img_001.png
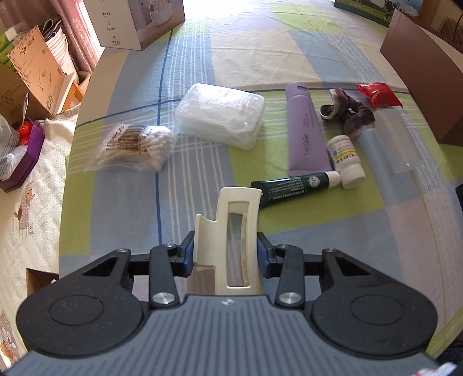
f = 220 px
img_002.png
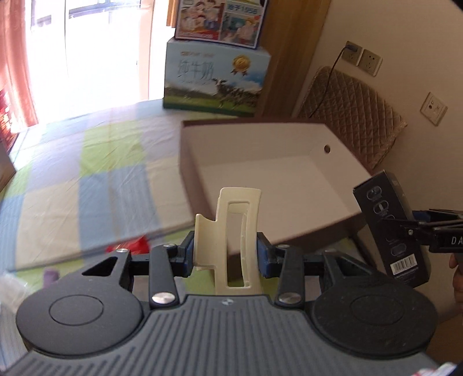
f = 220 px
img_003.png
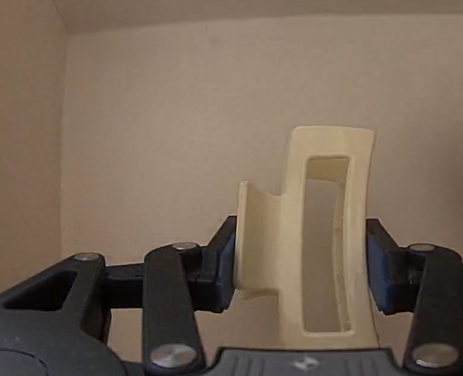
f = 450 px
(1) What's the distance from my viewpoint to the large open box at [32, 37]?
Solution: 18.0 centimetres.
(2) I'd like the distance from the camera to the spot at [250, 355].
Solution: 6.6 centimetres.
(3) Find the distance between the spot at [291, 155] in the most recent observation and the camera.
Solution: 15.0 centimetres.
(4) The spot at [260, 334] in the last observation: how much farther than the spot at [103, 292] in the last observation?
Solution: 10.2 centimetres.
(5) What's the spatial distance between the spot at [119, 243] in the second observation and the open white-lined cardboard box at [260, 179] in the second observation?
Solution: 30.9 centimetres.
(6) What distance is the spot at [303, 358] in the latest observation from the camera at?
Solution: 6.5 centimetres.
